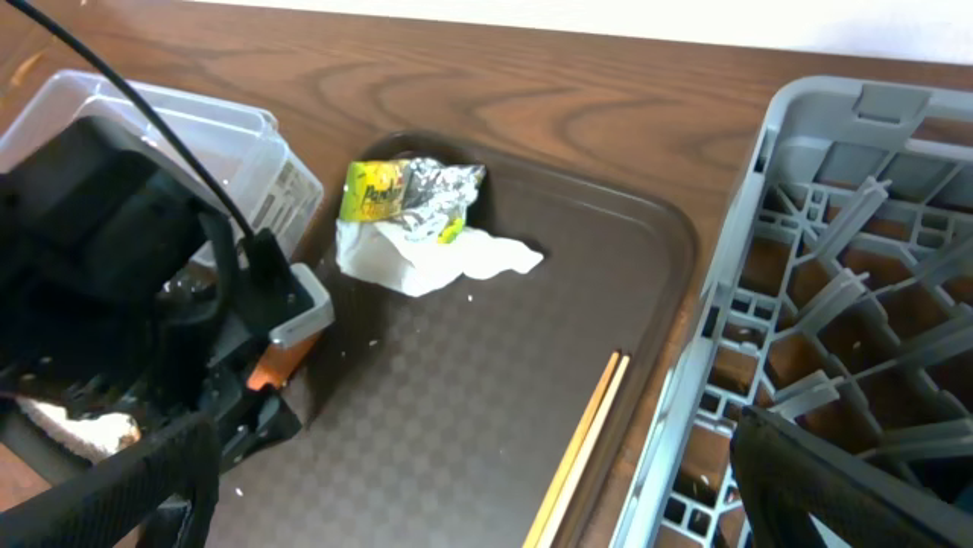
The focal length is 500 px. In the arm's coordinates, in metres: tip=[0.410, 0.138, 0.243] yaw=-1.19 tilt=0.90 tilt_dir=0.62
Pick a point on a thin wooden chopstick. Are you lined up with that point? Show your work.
Thin wooden chopstick: pixel (575, 442)
Spot straight below the gripper: (591, 485)
Error right in the image ≈ -0.009 m
Error up in the image ≈ 0.026 m
Image right, in the arm's axes = (cos(yaw), sin(yaw)) = (cos(-1.19), sin(-1.19)) = (0.372, -0.928)
Image up, in the arm's axes = (-sin(yaw), cos(yaw)) = (0.928, 0.372)
Move = error right * image right + error up * image up = -0.009 * (0.372, -0.928) + 0.026 * (0.928, 0.372) = (0.021, 0.018) m
New position = tip + move = (0.410, 0.138) + (0.021, 0.018) = (0.431, 0.156) m
Distance to move = sqrt(0.021^2 + 0.018^2) = 0.028 m
Lined up (within 0.02 m)? 0.028 >= 0.02, so no
